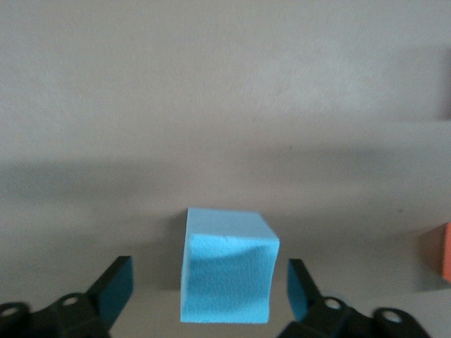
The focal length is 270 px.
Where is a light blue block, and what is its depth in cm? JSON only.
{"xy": [230, 246], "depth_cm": 15.2}
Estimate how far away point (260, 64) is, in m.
0.204
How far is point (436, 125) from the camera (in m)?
0.233
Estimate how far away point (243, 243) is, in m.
0.152
